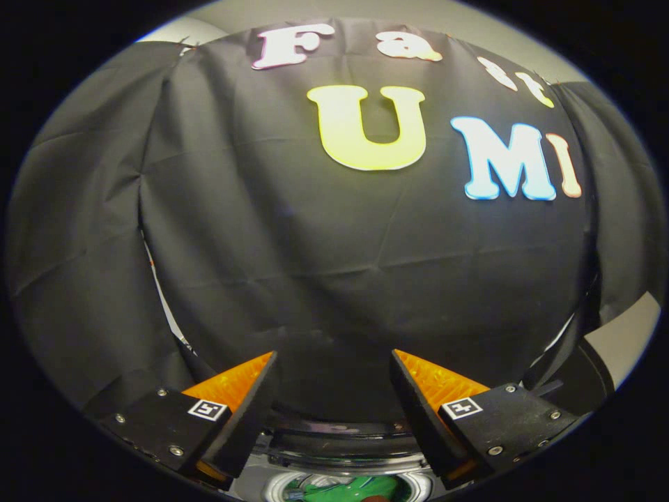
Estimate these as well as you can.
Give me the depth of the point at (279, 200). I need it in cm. The depth is 52.4 cm.
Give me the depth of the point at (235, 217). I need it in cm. The depth is 50.8 cm.
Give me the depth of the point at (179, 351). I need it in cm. The depth is 46.4 cm.
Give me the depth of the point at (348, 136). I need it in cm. The depth is 51.5 cm.
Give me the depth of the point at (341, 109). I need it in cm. The depth is 49.4 cm.
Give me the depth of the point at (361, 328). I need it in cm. The depth is 61.1 cm.
